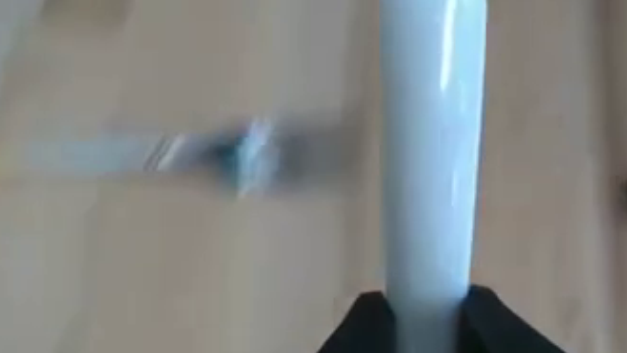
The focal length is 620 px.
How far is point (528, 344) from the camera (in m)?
0.082
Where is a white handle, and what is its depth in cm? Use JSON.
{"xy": [429, 260], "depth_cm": 9.3}
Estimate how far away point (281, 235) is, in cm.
21.0
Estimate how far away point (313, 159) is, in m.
0.220
